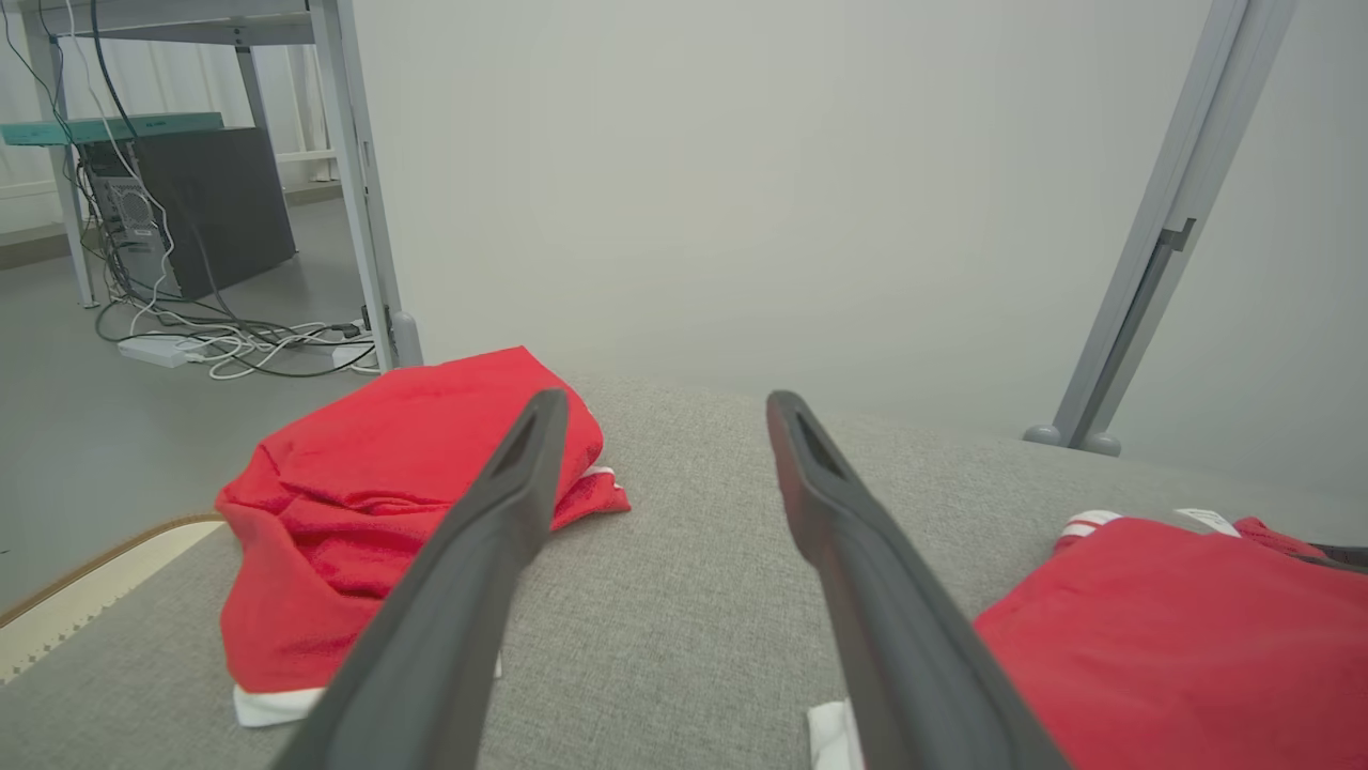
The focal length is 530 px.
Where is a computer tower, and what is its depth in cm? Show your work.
Pixel: (206, 169)
Opposite edges: (172, 134), (209, 294)
Apparent size = √((209 − 172)² + (294 − 134)²) = 164 px
Actual size ≈ 43.3 cm
Distance = focal length × actual size / apparent size = 530 × 43.3 / 164 = 139.9 cm
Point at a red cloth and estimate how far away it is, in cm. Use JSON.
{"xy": [339, 498], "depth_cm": 23.2}
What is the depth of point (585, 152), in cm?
65.7
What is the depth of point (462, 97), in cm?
67.4
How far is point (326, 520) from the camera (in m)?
0.223
